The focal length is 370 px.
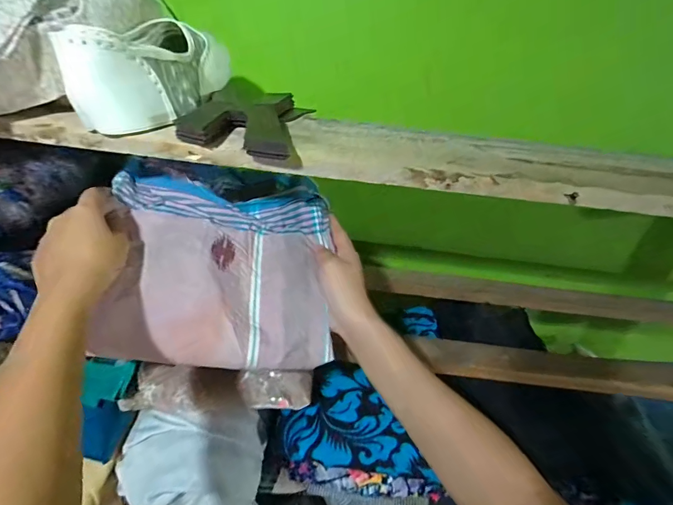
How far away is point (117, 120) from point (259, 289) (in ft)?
0.643

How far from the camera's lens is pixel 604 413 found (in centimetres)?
49.6

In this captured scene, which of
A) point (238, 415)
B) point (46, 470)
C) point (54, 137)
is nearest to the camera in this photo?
point (46, 470)

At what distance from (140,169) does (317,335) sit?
0.888ft

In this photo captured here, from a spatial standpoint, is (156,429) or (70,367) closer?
(70,367)

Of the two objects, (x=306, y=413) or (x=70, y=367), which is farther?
(x=306, y=413)

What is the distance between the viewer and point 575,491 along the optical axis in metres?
0.501

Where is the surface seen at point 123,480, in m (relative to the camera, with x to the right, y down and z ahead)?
(-0.270, 0.289, 0.466)

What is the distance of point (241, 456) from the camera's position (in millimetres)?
464

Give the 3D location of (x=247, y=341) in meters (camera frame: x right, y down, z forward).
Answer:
(-0.084, 0.084, 0.349)

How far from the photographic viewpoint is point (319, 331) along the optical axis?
14.61 inches

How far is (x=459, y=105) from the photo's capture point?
0.510 m

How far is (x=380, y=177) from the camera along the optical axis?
32.5 centimetres

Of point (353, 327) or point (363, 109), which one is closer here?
point (353, 327)

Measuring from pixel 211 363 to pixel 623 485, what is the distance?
21.30 inches

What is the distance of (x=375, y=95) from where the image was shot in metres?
0.646

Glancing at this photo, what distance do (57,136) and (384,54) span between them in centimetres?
48.7

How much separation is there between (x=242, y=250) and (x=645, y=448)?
0.560 m

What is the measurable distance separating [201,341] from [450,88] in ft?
1.506

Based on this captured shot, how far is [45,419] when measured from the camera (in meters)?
0.205

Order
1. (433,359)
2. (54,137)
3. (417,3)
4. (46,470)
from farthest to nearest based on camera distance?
(417,3)
(433,359)
(54,137)
(46,470)

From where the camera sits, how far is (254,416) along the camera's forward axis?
0.490 metres

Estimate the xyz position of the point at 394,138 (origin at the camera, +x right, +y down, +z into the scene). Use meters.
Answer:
(0.061, -0.121, 0.390)
